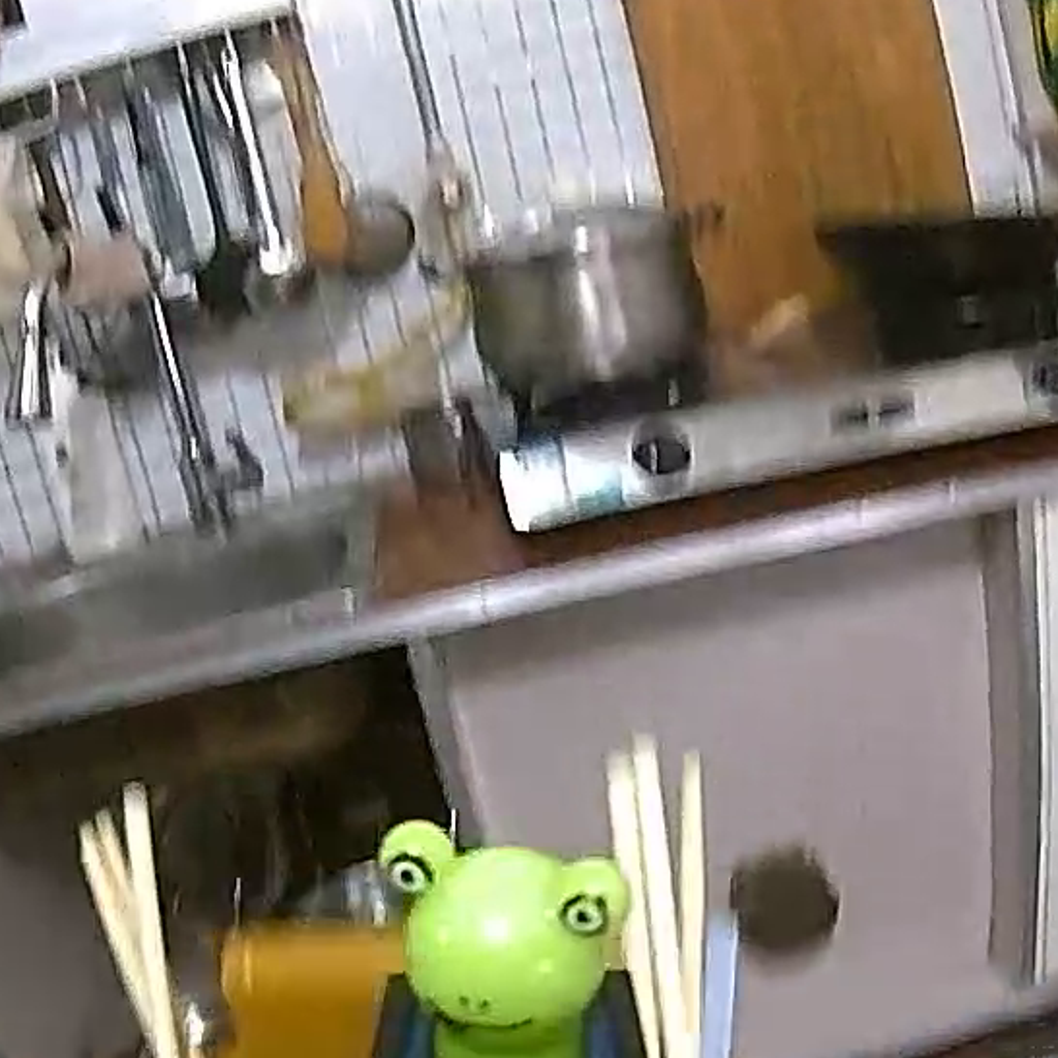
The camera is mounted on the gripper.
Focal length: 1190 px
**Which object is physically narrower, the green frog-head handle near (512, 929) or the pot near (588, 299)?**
green frog-head handle

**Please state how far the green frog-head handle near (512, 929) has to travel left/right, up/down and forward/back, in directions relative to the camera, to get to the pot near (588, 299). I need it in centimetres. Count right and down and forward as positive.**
(8.5, -40.7, 101.6)

